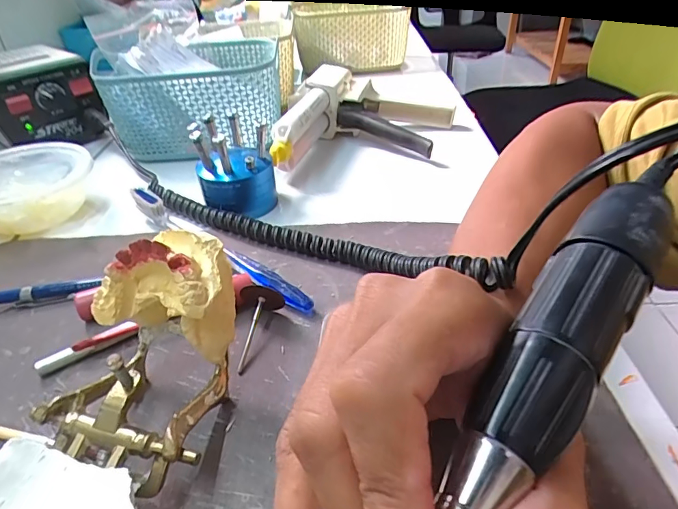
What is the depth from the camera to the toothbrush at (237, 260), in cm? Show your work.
Edges: (130, 192), (313, 312)
Physical size across the line of sight ≈ 14.7 cm
Apparent size = √((313 - 130)² + (312 - 192)²) = 219 px
Focal length ≈ 460 px
Depth = focal length · physical size / apparent size = 460 · 14.7 / 219 = 30.9 cm
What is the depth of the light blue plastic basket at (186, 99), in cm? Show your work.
Edges: (96, 89), (279, 77)
Physical size across the line of sight ≈ 18.6 cm
Apparent size = √((279 - 96)² + (89 - 77)²) = 183 px
Depth = focal length · physical size / apparent size = 460 · 18.6 / 183 = 46.8 cm
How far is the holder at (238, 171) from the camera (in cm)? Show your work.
Edges: (232, 111), (232, 212)
Physical size across the line of sight ≈ 7.8 cm
Apparent size = 212 - 111 = 101 px
Depth = focal length · physical size / apparent size = 460 · 7.8 / 101 = 35.5 cm
